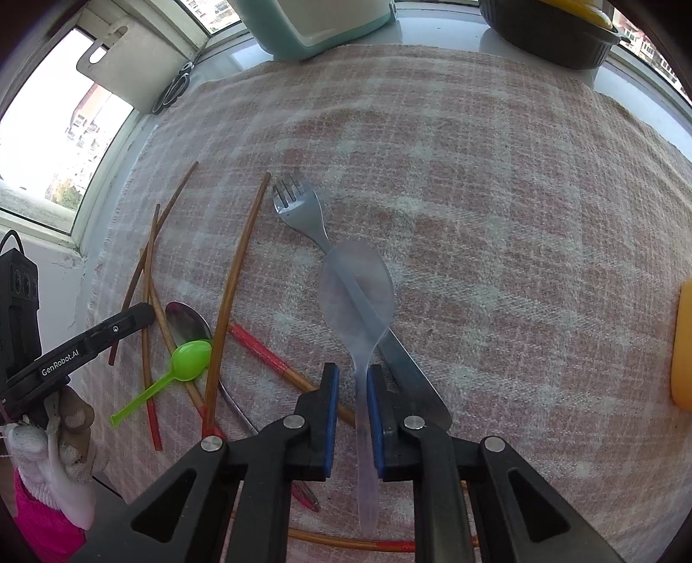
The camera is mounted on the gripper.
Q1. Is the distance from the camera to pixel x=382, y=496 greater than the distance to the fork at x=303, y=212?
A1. No.

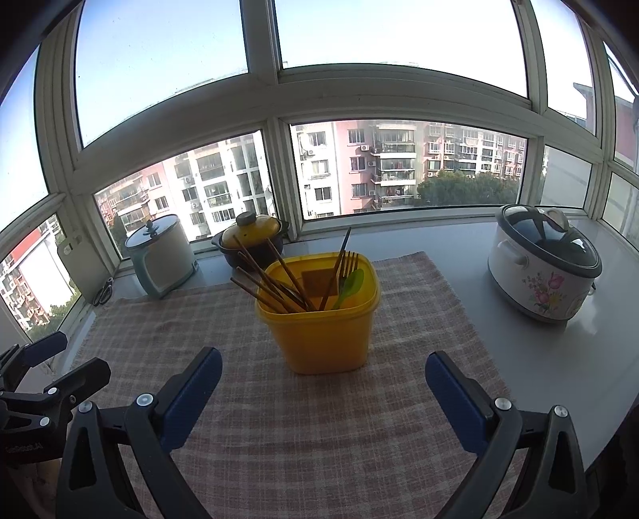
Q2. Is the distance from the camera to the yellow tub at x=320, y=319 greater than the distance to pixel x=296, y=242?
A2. No.

